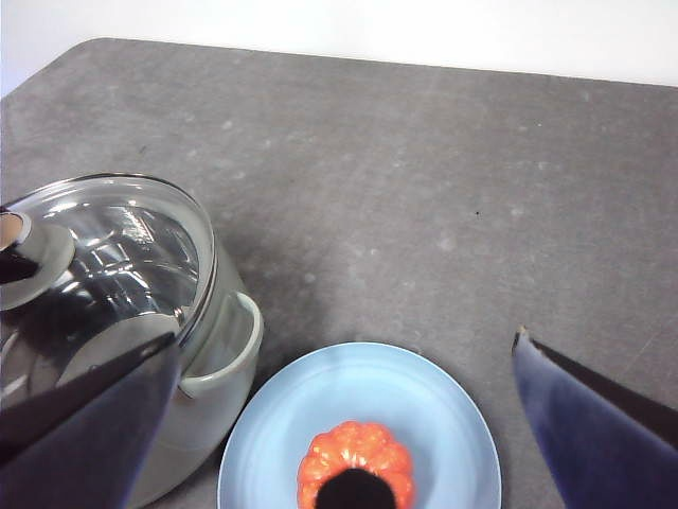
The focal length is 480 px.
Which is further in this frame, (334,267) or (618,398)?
(334,267)

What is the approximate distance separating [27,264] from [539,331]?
0.388 meters

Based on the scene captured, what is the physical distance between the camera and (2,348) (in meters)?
0.395

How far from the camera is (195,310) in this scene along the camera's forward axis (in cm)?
30.4

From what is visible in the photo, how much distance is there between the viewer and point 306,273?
48.7cm

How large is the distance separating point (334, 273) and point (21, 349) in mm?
281

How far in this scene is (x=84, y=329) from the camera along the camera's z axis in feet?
1.470

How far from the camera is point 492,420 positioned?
14.82 inches

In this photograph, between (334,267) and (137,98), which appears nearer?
(334,267)

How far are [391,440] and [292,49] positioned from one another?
0.662 m

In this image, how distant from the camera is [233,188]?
1.912 feet

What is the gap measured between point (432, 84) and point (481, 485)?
1.734 feet

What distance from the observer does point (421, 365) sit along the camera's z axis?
0.388m

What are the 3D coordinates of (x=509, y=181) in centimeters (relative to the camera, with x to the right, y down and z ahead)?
(18.1, -8.0, 53.7)

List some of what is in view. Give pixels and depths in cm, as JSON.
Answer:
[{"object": "tabletop", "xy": [424, 191], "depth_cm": 54.3}]

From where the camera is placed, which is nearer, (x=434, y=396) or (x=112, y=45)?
(x=434, y=396)

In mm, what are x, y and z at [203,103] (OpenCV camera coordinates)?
(-213, -222, 711)

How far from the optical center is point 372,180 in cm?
56.4
